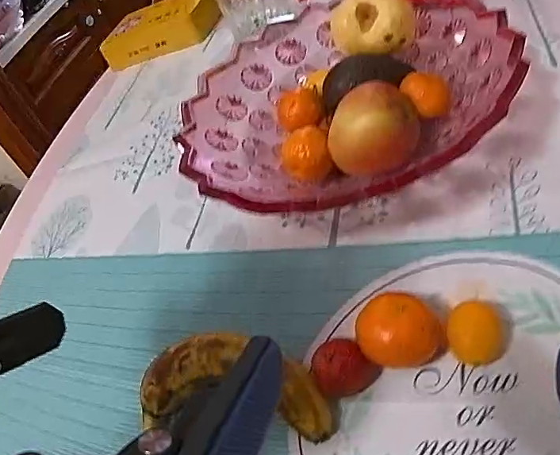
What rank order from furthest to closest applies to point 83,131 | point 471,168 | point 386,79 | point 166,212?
1. point 83,131
2. point 166,212
3. point 386,79
4. point 471,168

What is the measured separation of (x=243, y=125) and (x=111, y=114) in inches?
11.71

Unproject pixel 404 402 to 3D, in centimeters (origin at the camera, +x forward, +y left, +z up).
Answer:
(25.3, -6.6, -9.9)

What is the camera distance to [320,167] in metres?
0.348

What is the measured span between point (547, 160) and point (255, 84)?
0.266m

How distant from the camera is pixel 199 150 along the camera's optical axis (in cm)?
37.3

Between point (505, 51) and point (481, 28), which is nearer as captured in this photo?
point (505, 51)

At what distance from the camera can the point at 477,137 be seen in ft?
0.850

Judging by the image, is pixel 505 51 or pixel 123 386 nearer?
pixel 505 51

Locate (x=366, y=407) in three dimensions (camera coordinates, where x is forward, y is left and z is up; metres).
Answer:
(0.261, -0.045, -0.103)

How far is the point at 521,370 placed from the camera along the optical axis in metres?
0.234

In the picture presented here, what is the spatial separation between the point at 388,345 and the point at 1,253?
1.667 ft

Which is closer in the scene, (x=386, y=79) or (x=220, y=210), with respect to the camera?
(x=386, y=79)

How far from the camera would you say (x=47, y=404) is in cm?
36.4

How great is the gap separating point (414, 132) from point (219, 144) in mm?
159

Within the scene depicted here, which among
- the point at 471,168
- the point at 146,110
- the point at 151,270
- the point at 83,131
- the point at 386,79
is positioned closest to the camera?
the point at 471,168

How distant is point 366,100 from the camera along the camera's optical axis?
12.36 inches

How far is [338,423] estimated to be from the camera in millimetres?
262

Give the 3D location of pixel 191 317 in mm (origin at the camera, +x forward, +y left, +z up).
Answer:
(354, 68, -65)

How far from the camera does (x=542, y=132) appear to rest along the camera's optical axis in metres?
0.325

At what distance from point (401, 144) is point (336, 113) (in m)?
0.051

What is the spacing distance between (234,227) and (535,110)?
0.262 meters

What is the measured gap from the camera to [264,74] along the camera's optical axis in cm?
44.3
